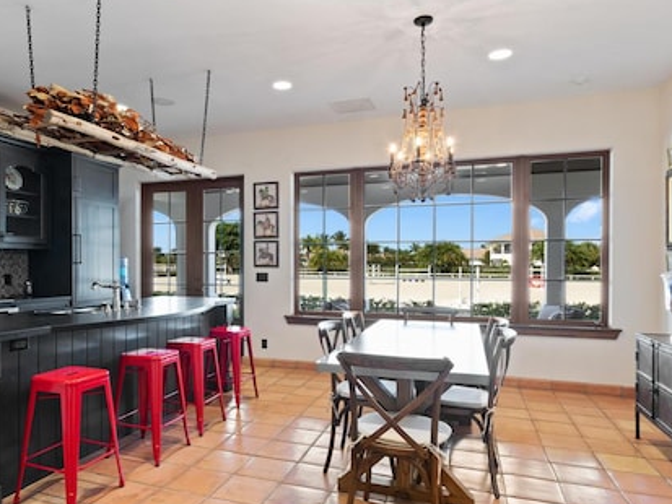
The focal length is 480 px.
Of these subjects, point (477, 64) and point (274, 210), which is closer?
point (477, 64)

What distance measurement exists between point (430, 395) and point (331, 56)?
9.34 feet

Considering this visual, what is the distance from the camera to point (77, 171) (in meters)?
5.01

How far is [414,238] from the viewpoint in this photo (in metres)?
5.65

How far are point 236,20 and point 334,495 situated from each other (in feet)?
9.95

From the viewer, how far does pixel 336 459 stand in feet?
10.0

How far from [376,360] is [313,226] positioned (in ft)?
12.8

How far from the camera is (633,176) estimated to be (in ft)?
16.4

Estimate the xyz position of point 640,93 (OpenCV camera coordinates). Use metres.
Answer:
(2.82, -1.48, 4.99)

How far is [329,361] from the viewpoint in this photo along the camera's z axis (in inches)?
99.3

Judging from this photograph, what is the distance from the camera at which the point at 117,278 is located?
554cm

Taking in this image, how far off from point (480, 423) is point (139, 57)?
3734mm

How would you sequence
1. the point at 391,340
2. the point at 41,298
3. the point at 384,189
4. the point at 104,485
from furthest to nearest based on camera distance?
the point at 384,189 > the point at 41,298 > the point at 391,340 > the point at 104,485

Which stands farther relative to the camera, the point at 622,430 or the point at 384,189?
the point at 384,189

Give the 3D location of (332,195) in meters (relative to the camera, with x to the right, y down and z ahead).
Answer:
(-0.07, -0.67, 5.90)

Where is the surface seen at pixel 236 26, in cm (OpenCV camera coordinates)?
(-70, -155, 336)

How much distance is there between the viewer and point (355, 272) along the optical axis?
577cm

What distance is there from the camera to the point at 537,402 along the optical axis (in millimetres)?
4654

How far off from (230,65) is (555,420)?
3.94m

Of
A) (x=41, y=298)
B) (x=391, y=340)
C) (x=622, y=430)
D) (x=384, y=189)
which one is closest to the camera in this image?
(x=391, y=340)

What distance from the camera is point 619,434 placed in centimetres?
379

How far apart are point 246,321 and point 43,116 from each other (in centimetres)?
378
